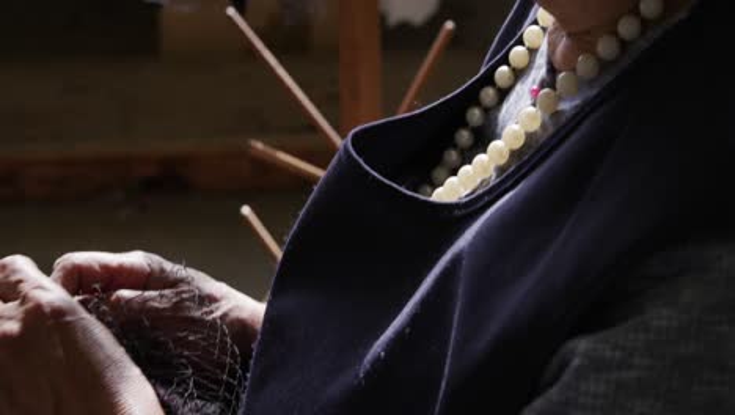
the light wooden stick located at column 286, row 80 z distance from camera: 119.8 cm
width (the light wooden stick located at column 286, row 80): 0.7 cm
